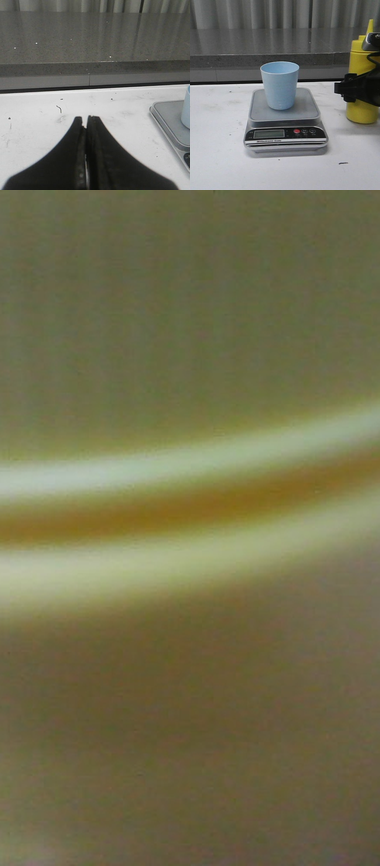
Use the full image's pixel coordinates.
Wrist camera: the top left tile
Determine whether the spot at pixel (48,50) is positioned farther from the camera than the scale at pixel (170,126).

Yes.

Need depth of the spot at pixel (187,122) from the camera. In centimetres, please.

Close to 42.8cm.

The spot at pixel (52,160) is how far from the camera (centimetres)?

7.0cm, roughly.

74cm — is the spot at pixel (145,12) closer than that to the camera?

No.

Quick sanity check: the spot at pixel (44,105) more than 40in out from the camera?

No.

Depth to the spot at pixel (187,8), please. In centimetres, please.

The depth is 119.3cm.

